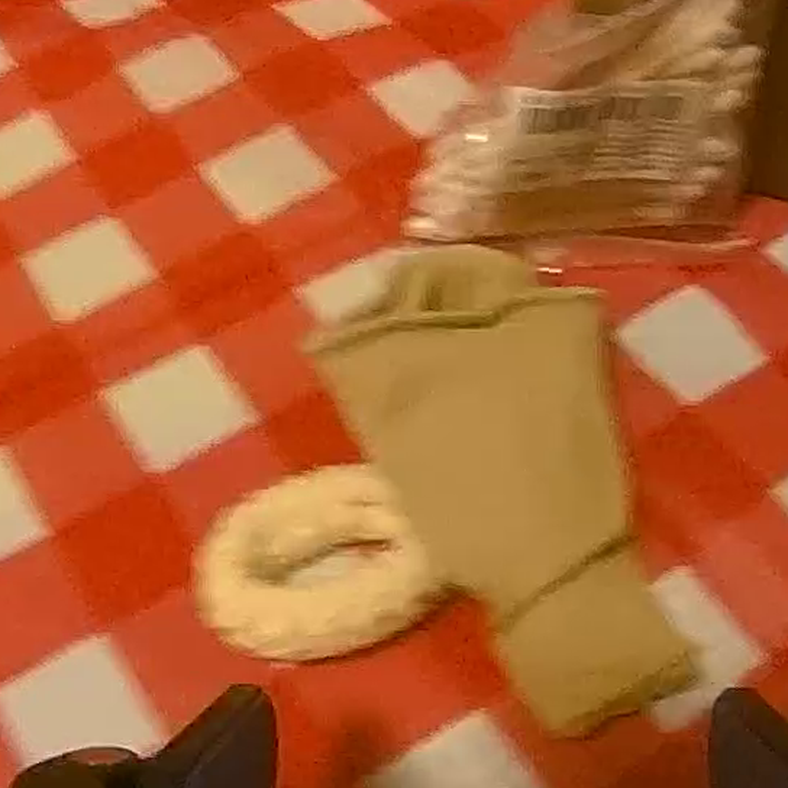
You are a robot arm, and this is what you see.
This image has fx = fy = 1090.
Give me the range from the camera to the cream hair scrunchie. Answer: ~199 mm
check: width of the cream hair scrunchie < 20 mm? Yes or no? Answer: No
Determine the distance from the beige sock at x=465, y=383 to the cream hair scrunchie at x=255, y=598. Answer: ~58 mm
